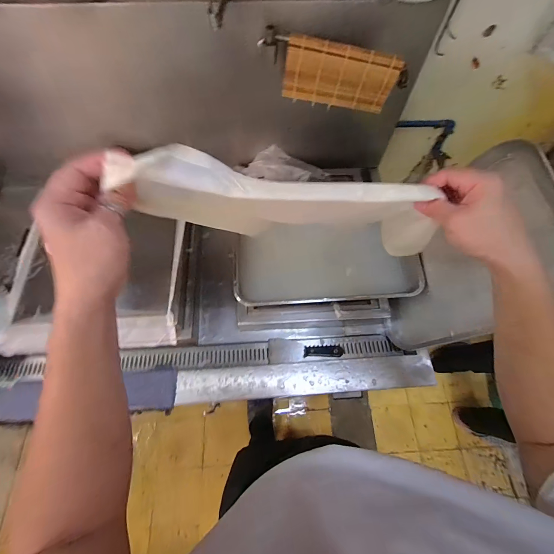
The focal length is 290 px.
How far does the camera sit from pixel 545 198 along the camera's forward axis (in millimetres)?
533

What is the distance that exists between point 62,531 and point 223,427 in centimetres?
123.6

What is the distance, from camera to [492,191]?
1.007ft

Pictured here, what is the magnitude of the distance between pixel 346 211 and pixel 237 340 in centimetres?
47.4

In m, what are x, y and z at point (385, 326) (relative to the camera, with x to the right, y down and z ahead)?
(0.319, 0.145, 0.838)

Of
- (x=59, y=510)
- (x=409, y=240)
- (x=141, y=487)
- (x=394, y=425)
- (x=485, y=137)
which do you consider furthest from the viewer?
(x=394, y=425)

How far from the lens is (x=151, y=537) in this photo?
126.1cm

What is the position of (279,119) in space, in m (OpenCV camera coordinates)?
(0.010, -0.560, 1.010)

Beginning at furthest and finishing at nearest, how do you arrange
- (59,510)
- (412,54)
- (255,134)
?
(255,134) > (412,54) > (59,510)

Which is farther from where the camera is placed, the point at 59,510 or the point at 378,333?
the point at 378,333

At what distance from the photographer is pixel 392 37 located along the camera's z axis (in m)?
0.711

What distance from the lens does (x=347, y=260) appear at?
0.809 m

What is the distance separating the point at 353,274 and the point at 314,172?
0.364 meters

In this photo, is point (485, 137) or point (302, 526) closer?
point (302, 526)

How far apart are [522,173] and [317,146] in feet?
2.155

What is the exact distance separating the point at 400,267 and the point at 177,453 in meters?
1.328

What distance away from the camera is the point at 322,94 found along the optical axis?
0.671m

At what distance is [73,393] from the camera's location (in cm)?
28.2

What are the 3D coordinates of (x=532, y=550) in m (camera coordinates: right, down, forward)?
(0.201, 0.216, 0.223)

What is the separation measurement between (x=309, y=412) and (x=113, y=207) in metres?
1.482

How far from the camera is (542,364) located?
32.0cm

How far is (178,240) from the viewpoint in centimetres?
79.8

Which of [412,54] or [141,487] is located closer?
[412,54]
